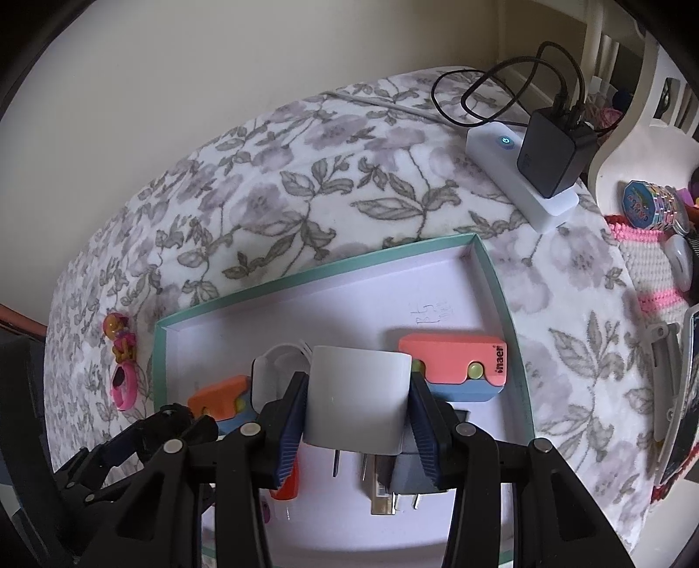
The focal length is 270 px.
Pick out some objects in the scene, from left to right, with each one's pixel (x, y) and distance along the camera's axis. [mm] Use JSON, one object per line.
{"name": "white green tray", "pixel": [371, 300], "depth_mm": 199}
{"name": "gray charger", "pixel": [408, 477], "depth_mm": 125}
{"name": "white power strip", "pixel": [494, 147], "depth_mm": 186}

